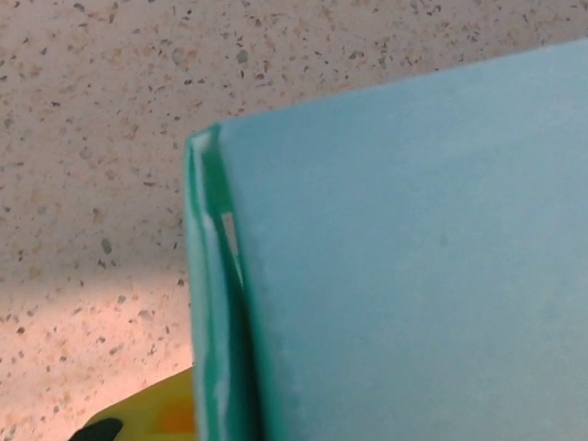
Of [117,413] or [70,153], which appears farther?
[70,153]

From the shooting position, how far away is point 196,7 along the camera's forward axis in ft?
0.513

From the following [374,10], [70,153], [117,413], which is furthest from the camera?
[374,10]

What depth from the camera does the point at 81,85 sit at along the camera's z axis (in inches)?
5.85

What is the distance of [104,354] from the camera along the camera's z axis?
150mm

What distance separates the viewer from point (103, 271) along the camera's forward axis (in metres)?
0.150

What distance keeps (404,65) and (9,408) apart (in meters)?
0.192

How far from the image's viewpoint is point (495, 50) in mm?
177

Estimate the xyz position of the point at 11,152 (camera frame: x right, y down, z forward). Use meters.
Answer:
(-0.099, -0.024, 0.144)

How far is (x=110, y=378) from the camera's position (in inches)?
5.90

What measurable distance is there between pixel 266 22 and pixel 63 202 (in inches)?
3.93

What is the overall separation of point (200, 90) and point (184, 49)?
1.6 centimetres

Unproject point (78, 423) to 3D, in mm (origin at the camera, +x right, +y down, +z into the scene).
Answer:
(-76, 72, 148)

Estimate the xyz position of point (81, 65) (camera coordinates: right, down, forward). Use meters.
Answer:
(-0.076, -0.056, 0.149)

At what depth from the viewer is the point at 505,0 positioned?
17.9cm

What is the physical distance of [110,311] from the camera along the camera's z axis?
15.0cm

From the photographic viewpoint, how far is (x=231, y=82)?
158 mm

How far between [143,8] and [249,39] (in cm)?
4.0

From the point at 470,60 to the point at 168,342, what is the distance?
6.34 inches

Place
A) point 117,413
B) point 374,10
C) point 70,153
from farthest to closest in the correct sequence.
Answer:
point 374,10 → point 70,153 → point 117,413

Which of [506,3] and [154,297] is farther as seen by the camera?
[506,3]

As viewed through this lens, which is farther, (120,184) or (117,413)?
(120,184)
